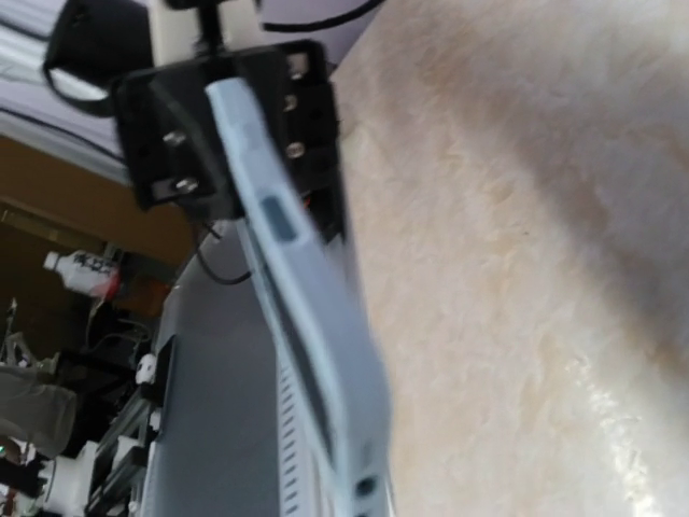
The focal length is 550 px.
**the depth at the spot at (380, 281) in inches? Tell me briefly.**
16.2 inches or so.

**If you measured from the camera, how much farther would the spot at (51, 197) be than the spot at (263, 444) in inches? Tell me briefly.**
Approximately 40.2 inches.

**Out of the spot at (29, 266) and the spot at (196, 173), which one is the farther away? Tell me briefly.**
The spot at (29, 266), I'd say.

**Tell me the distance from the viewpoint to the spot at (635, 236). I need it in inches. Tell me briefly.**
The spot at (635, 236) sits about 9.4 inches away.

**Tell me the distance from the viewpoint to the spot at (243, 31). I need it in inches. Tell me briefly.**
Roughly 9.4 inches.

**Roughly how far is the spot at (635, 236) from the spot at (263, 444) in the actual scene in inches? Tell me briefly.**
Around 13.9 inches.

